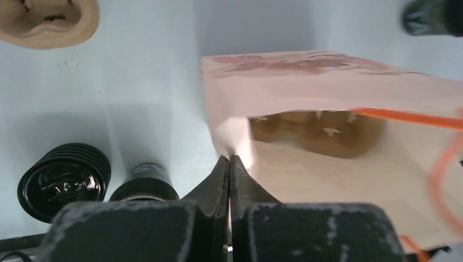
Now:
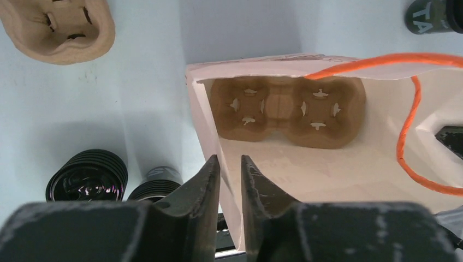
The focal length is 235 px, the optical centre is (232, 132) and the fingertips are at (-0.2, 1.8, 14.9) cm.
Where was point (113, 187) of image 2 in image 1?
[94, 184]
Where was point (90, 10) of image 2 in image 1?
out of view
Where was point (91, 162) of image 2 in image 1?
[70, 158]
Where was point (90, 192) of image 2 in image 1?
[69, 189]
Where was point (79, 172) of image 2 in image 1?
[56, 168]
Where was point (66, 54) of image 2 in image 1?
[42, 38]
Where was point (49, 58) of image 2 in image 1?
[22, 41]
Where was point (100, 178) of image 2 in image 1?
[80, 174]
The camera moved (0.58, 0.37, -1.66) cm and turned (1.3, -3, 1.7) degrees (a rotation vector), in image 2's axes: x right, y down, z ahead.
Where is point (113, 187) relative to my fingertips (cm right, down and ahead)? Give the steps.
In image 1: (94, 184)
Lens distortion: small
With the camera's turn undone = (94, 184) rotated by (-1.3, 3, -1.7) degrees = (111, 192)
Disparity in y = 192 - 187 = 5 px, too small to triangulate
Estimated depth ≈ 32.2 cm
Right of the camera ≈ -16.5 cm
Down from the camera ≈ 7.7 cm
From the fingertips = (right, down, depth) - fingertips = (-16.5, 7.7, 32.2) - (-0.2, 1.8, 14.9) = (-16.3, 5.9, 17.3) cm
Is that point where the fingertips would close? no
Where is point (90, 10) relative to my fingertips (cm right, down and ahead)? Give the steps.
In image 1: out of view, so can't triangulate
Estimated depth ≈ 27.0 cm
Right of the camera ≈ -16.5 cm
Down from the camera ≈ -14.1 cm
From the fingertips = (right, down, depth) - fingertips = (-16.5, -14.1, 27.0) - (-0.2, 1.8, 14.9) = (-16.3, -15.9, 12.1) cm
Is that point where the fingertips would close? no
